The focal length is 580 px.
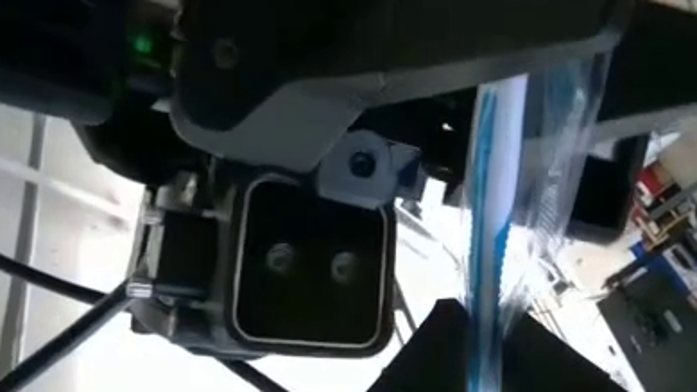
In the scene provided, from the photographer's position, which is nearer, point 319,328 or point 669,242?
point 319,328

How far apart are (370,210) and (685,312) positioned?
3052 mm

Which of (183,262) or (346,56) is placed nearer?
(346,56)

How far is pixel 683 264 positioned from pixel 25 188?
126.69 inches

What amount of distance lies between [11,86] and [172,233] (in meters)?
0.047

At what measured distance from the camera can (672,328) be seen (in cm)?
266.3

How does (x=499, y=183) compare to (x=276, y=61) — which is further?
(x=276, y=61)

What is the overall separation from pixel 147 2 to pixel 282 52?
0.037m

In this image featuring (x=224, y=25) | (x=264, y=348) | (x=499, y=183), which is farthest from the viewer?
(x=264, y=348)

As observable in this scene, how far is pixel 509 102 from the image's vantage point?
0.088m

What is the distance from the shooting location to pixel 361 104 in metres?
0.110

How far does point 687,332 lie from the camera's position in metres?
2.611

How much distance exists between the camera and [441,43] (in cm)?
8.4

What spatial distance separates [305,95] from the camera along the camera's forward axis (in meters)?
0.110

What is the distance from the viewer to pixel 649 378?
2638 millimetres

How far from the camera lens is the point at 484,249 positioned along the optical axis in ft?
0.298

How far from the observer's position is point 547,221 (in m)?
0.092

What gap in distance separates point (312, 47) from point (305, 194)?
53 millimetres

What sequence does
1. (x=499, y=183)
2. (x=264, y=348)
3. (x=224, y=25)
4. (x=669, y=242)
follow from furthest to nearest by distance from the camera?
(x=669, y=242), (x=264, y=348), (x=224, y=25), (x=499, y=183)

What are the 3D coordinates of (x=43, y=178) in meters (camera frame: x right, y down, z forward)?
(-1.401, -0.078, 2.895)

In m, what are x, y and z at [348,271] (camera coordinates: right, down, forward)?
(0.000, 0.020, 0.158)

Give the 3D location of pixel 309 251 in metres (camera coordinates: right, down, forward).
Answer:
(-0.010, 0.015, 0.154)

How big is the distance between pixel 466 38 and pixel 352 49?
2.5 cm
